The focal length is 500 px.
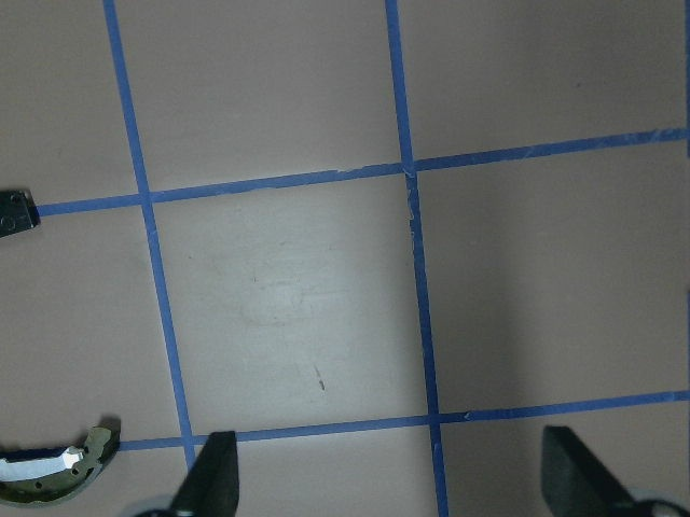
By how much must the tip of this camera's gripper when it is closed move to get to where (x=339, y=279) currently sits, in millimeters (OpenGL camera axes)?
(-21, 40, -298)

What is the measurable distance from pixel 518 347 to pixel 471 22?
28.8cm

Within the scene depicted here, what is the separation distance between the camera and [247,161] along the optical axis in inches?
17.47

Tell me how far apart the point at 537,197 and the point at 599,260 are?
0.080m

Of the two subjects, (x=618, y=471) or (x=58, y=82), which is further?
(x=618, y=471)

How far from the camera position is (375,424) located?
0.480 m

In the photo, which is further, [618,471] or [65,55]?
[618,471]

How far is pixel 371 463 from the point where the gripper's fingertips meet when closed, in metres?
0.356

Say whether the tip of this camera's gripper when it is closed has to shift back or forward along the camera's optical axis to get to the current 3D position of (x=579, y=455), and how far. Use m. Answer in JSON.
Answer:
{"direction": "back", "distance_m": 0.035}

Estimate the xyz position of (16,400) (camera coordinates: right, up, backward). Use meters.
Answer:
(-0.327, -0.138, -0.492)

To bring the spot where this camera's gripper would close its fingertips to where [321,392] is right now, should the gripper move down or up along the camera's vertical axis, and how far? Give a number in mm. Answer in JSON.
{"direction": "down", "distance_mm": 69}

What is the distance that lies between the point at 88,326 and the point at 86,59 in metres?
0.243

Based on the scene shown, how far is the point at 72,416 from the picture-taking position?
49.3 cm

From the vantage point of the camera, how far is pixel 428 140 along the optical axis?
434 millimetres

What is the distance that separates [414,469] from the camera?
48.6 centimetres

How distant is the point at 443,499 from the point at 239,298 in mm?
279

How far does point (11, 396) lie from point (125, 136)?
11.19 inches

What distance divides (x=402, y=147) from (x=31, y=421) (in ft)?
1.475

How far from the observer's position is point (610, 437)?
1.550ft

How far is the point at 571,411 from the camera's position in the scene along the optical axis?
0.470 m

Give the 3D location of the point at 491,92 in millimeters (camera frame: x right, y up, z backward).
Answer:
(122, 144, -425)

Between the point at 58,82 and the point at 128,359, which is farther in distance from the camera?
the point at 128,359

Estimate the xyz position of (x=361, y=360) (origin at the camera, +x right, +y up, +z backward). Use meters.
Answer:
(0.013, -0.094, -0.470)

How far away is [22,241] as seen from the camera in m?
0.465

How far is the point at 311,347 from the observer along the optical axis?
0.470 metres
